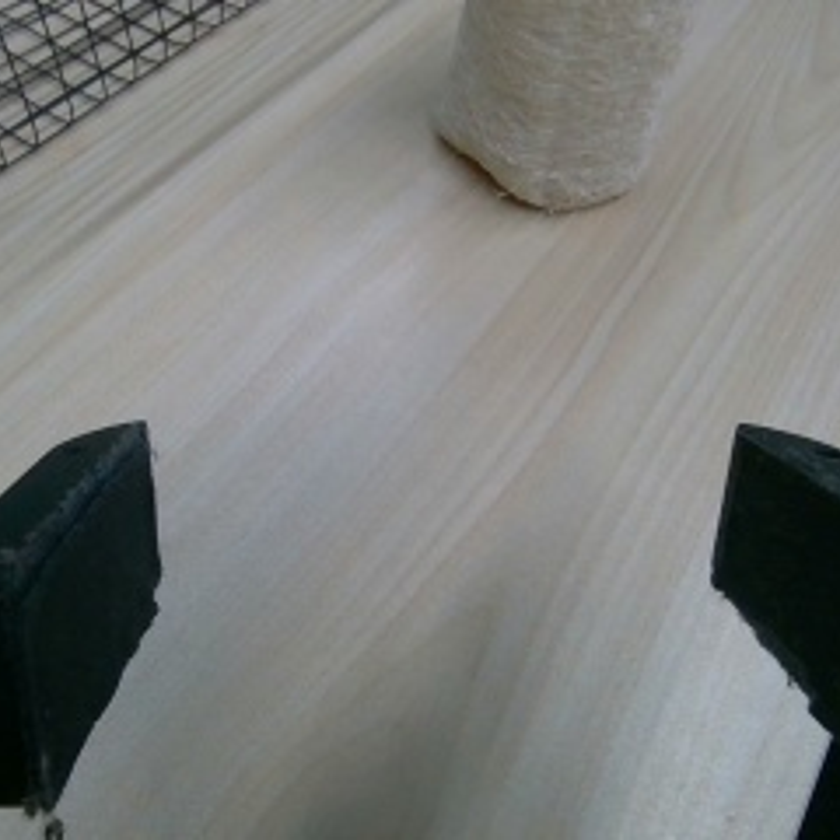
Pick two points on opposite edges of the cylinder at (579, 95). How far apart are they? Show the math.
Actual span ≈ 5.5 cm
Edge pixels: (452, 62), (655, 115)
Span in pixels = √((655 − 452)² + (115 − 62)²) = 210 px
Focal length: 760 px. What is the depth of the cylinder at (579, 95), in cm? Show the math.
Depth = focal length × actual span / span in pixels = 760 × 5.5 / 210 = 19.9 cm
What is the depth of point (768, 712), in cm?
15.1
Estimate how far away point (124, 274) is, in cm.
20.2
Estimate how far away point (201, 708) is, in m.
0.148
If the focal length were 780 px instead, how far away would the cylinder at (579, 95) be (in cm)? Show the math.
Depth = focal length × actual span / span in pixels = 780 × 5.5 / 210 = 20.4 cm
